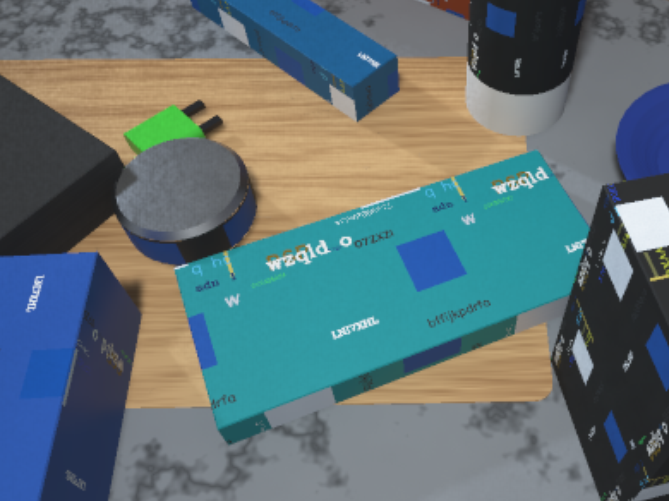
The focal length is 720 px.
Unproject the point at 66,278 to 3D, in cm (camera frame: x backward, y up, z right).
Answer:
(-40.0, -1.5, -13.7)

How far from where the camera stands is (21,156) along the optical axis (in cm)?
49.0

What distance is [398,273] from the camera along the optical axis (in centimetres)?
42.9

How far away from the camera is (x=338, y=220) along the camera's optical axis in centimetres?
45.7

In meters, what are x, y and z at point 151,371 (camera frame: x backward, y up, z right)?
(-0.442, -0.071, -0.105)

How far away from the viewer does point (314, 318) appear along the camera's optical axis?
0.419 meters

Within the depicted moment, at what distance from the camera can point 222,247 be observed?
1.556ft

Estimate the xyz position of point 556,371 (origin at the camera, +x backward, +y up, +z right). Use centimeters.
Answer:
(-40.2, -7.1, 12.9)

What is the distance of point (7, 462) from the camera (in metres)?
0.345

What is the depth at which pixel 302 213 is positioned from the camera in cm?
49.6

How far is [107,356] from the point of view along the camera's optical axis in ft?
1.348

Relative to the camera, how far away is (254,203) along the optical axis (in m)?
0.492
